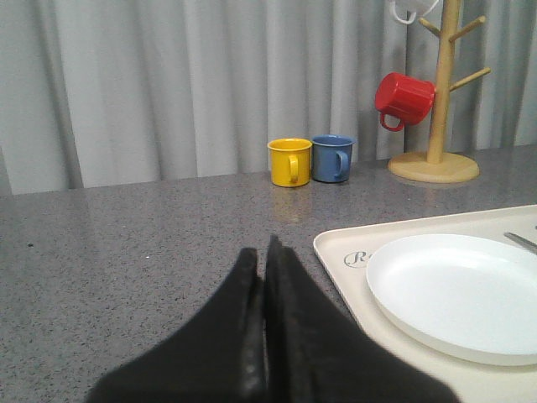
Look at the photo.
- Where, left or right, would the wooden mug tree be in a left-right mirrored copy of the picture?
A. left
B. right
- A. left
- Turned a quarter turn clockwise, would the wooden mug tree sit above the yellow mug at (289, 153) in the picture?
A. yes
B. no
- B. no
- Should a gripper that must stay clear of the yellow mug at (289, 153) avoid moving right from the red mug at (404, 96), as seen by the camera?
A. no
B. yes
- A. no
